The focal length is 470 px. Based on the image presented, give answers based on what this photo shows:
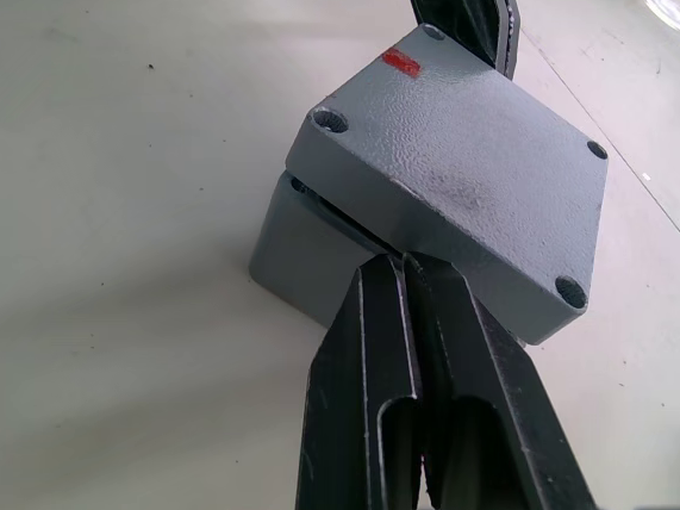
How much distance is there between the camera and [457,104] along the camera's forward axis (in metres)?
0.124

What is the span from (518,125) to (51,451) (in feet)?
0.460

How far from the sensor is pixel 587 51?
329 millimetres

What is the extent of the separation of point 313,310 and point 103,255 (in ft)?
0.196

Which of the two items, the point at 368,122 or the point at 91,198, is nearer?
the point at 368,122

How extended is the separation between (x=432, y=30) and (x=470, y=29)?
1.3cm

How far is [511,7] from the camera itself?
0.146 meters

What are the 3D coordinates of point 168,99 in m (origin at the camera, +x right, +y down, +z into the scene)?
(-0.061, -0.055, 0.169)

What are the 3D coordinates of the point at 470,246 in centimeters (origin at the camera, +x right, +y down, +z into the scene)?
(2.7, -0.2, 9.7)

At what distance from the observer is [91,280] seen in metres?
0.126

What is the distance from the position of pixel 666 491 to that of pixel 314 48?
0.222 meters

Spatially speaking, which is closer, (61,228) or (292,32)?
(61,228)

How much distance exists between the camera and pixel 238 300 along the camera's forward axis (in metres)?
0.137

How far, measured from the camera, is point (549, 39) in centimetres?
31.5

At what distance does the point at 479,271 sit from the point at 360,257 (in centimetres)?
2.7

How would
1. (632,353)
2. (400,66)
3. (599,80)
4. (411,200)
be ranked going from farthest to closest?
1. (599,80)
2. (632,353)
3. (400,66)
4. (411,200)

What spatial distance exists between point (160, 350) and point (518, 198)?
0.097m

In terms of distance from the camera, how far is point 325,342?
76 millimetres

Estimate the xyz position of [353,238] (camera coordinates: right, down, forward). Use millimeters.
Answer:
(3, -3, 108)

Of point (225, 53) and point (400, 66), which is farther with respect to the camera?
point (225, 53)

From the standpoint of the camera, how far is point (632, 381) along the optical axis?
0.176 m

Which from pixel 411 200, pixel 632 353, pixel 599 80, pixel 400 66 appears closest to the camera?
pixel 411 200

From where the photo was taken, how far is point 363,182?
0.321 ft
